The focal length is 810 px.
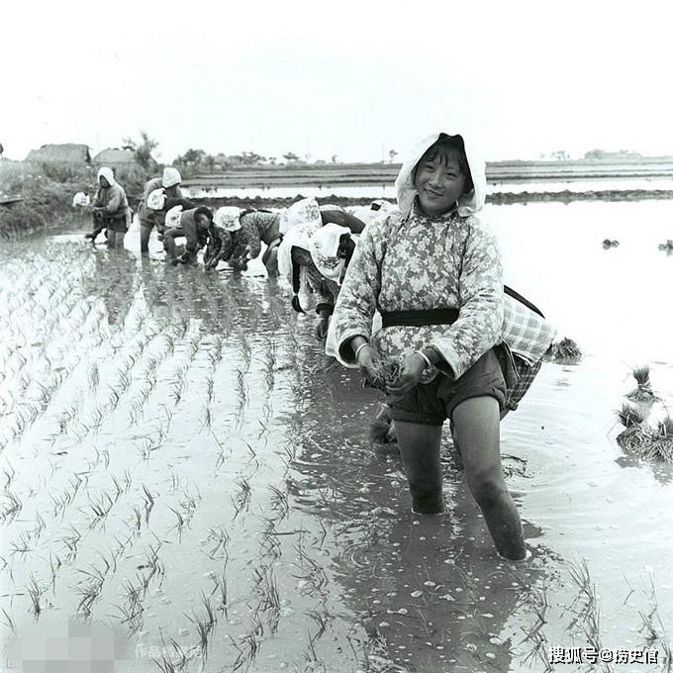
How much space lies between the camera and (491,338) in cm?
277

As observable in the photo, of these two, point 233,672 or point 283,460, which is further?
point 283,460

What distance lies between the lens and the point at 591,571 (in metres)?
2.88

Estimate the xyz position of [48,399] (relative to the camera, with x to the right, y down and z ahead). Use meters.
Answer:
(-1.85, 0.40, 5.17)

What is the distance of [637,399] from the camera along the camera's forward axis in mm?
4969

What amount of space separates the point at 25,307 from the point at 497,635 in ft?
23.4

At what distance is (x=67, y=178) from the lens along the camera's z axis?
2581 cm

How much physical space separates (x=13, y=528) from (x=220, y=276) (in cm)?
775

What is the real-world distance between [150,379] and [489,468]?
3.43 meters

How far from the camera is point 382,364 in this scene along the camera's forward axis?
2670 mm

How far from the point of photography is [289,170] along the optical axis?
45094 millimetres

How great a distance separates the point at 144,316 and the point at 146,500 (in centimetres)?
474

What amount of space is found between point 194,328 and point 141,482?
3.81m

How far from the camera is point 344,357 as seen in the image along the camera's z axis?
2.96 meters

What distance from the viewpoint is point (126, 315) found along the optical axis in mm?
8133

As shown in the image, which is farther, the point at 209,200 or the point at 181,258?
the point at 209,200

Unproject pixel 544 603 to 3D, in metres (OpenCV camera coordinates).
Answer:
(0.68, 0.87, 2.61)

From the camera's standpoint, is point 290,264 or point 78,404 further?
point 290,264

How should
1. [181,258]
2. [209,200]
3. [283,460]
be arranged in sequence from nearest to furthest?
[283,460] → [181,258] → [209,200]

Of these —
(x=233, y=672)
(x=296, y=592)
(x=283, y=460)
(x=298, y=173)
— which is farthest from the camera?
(x=298, y=173)

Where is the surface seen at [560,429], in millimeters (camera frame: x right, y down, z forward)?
(1255, 518, 4512)

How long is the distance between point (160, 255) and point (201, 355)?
7.34 metres

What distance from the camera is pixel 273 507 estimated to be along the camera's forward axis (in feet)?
11.5
